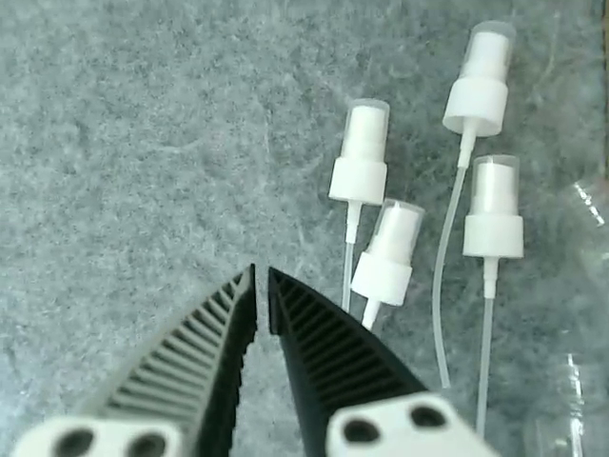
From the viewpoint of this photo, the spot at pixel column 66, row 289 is 8 in away.
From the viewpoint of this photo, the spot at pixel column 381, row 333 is 7 in away.
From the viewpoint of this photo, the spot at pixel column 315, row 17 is 7 in away.
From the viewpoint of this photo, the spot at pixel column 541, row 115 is 7 in away.
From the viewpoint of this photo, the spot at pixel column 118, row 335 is 8 in away.
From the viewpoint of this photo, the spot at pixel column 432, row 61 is 7 in away.
